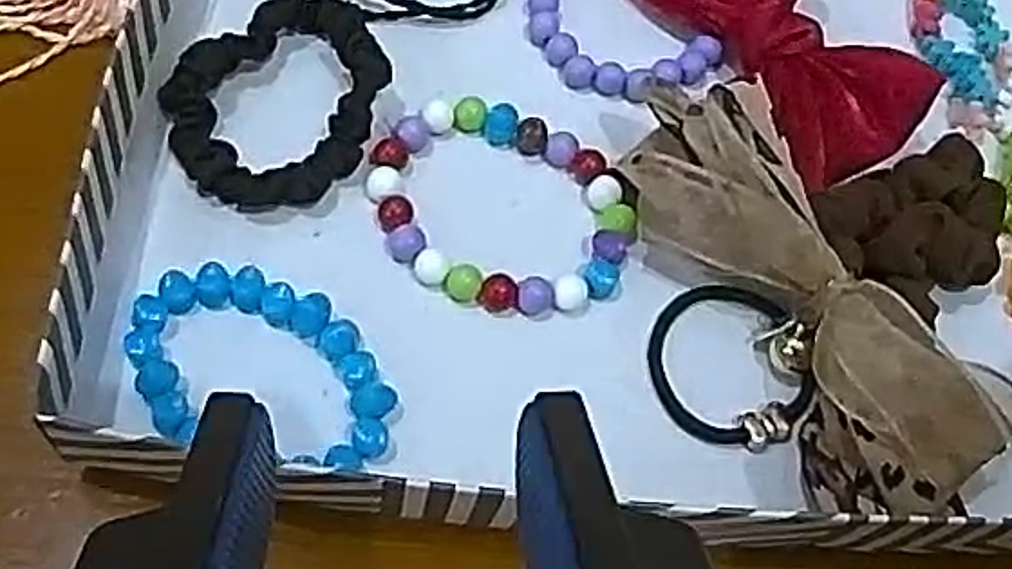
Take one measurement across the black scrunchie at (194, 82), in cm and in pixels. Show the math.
Physical span ≈ 6.2 cm
Edge pixels: (182, 166), (378, 47)
Span in the image = √((378 − 182)² + (166 − 47)²) = 229 px
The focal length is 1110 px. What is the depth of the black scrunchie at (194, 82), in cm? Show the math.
Depth = focal length × physical span / span in the image = 1110 × 6.2 / 229 = 30.1 cm
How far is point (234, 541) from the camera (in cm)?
9.9
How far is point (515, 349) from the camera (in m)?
0.28
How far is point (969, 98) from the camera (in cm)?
32.2
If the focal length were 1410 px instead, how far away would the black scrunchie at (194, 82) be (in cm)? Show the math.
Depth = focal length × physical span / span in the image = 1410 × 6.2 / 229 = 38.2 cm
